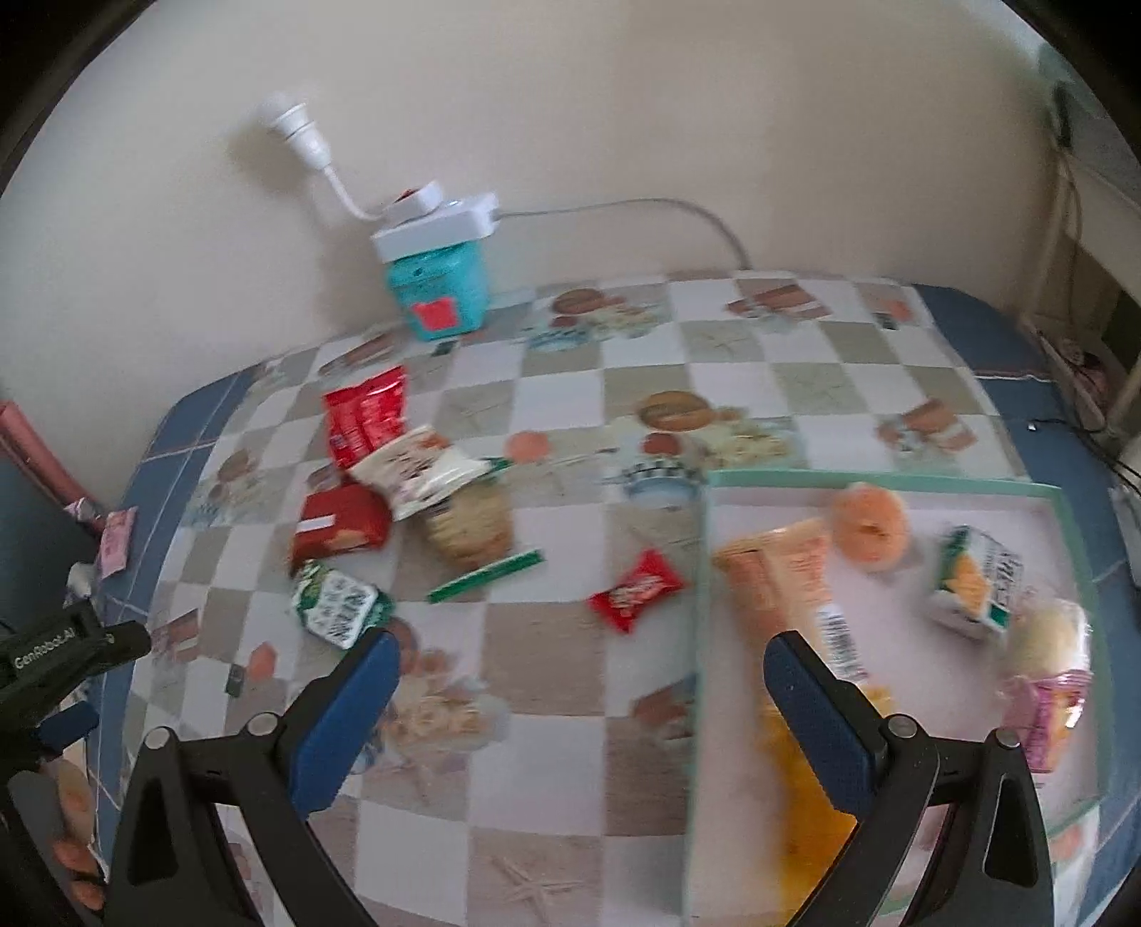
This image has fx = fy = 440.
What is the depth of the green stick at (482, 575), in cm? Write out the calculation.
True span: about 7.0 cm
Edges: (426, 598), (542, 553)
Apparent span = sqrt((542 - 426)^2 + (598 - 553)^2) = 124 px
Distance from the camera = focal length * true span / apparent span = 440 * 7.0 / 124 = 24.8 cm
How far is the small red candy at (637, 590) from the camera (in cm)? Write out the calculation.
True span: about 4.5 cm
Edges: (604, 621), (669, 563)
Apparent span = sqrt((669 - 604)^2 + (621 - 563)^2) = 87 px
Distance from the camera = focal length * true span / apparent span = 440 * 4.5 / 87 = 22.8 cm
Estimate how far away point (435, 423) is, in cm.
32.7
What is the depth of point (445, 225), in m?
0.306
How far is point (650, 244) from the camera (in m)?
0.382
